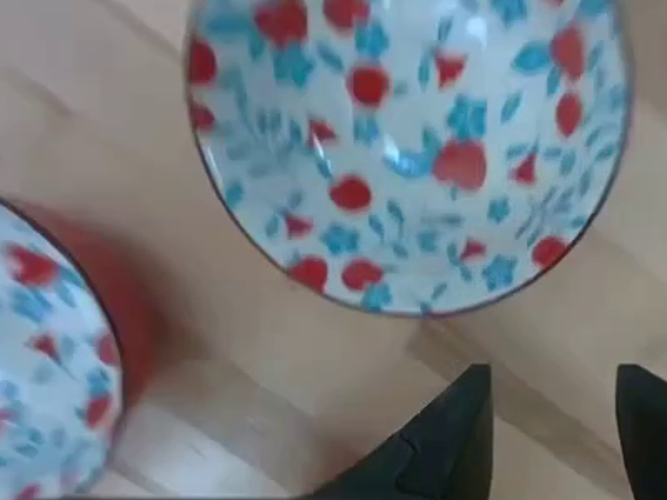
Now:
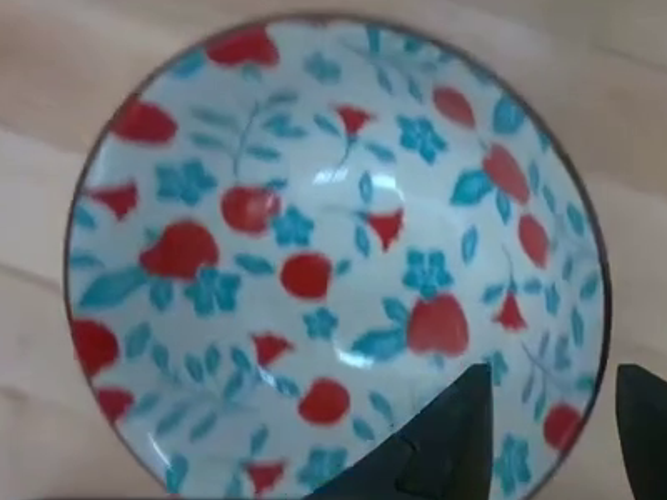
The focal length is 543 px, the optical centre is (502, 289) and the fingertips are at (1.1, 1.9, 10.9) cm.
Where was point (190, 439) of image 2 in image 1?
[248, 174]
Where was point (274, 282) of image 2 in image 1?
[340, 79]
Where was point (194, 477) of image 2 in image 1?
[245, 203]
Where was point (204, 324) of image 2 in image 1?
[278, 89]
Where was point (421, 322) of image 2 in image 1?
[447, 157]
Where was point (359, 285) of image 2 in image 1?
[407, 110]
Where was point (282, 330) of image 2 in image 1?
[333, 123]
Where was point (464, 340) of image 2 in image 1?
[479, 182]
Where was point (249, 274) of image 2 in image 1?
[323, 63]
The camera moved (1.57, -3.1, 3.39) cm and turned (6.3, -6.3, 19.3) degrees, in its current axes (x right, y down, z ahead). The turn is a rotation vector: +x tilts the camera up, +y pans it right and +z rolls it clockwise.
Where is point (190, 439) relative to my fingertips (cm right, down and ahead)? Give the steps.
Same point in image 1: (248, 174)
Lens distortion: small
With the camera's turn undone = (248, 174) rotated by (-6.3, 6.3, -19.3) degrees = (306, 313)
Shift in y = 313 - 439 = -126 px
Pixels from centre = 313 - 289 = 24 px
Depth = (focal length × move down - pixels from centre × move ahead) / shift = (543 × (-3.1) - 24 × 3.39) / (-126) = (-1683.3 - 81.36) / (-126) = -1764.66 / (-126) = 14.0 cm
Right of the camera = (x - centre x) × depth / focal length = (190 - 502) × 14.0 / 543 = -8.0 cm
Down from the camera = (y - centre y) × depth / focal length = (439 - 289) × 14.0 / 543 = 3.9 cm
From the fingertips = (right, down, depth) - fingertips = (-8.0, 3.9, 14.0) - (1.1, 1.9, 10.9) = (-9.1, 2.0, 3.1) cm
Would closing now pinch that exact spot? no
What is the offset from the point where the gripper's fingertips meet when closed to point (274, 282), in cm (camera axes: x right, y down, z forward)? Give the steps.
Same point in image 1: (340, 79)
Lens distortion: small
With the camera's turn undone = (340, 79) rotated by (-6.3, 6.3, -19.3) degrees = (359, 200)
Shift in x = 359 - 274 = 85 px
Pixels from centre = 359 - 502 = -143 px
Depth = (focal length × move right - pixels from centre × move ahead) / shift = (543 × 1.57 - (-143) × 3.39) / 85 = (852.51 - (-484.77)) / 85 = 1337.28 / 85 = 15.7 cm
Right of the camera = (x - centre x) × depth / focal length = (274 - 502) × 15.7 / 543 = -6.6 cm
Down from the camera = (y - centre y) × depth / focal length = (282 - 289) × 15.7 / 543 = -0.2 cm
From the fingertips = (right, down, depth) - fingertips = (-6.6, -0.2, 15.7) - (1.1, 1.9, 10.9) = (-7.7, -2.1, 4.8) cm
Would closing now pinch that exact spot? no
